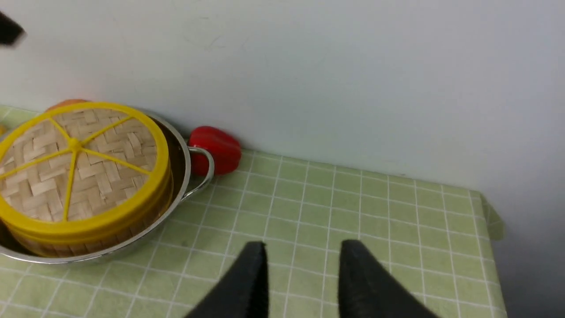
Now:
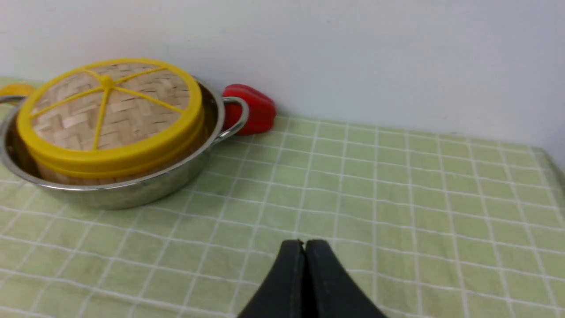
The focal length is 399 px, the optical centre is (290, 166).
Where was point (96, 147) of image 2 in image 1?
[66, 218]
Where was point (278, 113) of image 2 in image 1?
[243, 151]
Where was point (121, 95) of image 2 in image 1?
[89, 158]
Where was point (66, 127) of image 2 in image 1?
[35, 194]
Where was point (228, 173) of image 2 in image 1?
[193, 220]
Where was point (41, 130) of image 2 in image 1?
[10, 197]
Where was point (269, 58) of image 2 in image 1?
[234, 104]
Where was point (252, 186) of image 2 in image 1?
[216, 235]
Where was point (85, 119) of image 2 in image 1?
[54, 186]
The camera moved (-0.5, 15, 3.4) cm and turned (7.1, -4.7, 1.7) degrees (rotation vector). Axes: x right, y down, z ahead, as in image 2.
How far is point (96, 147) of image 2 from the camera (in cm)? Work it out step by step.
Match in image 1: (66, 218)
Lens distortion: small
Corrected for the turn = (66, 218) rotated by (-7.1, 4.7, -1.7) degrees = (105, 272)
Shift in y = 272 - 147 = 125 px
Pixels from centre = 272 - 166 = 106 px
Depth = (focal length * move down - pixels from centre * move ahead) / shift = (399 * 15 - 106 * 3.4) / 125 = (5985 - 360.4) / 125 = 5624.6 / 125 = 45.0 cm
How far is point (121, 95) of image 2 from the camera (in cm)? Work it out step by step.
Match in image 1: (89, 158)
Lens distortion: small
Corrected for the turn = (89, 158) rotated by (-7.1, 4.7, -1.7) degrees = (128, 212)
Shift in y = 212 - 95 = 117 px
Pixels from centre = 212 - 166 = 46 px
Depth = (focal length * move down - pixels from centre * move ahead) / shift = (399 * 15 - 46 * 3.4) / 117 = (5985 - 156.4) / 117 = 5828.6 / 117 = 49.8 cm
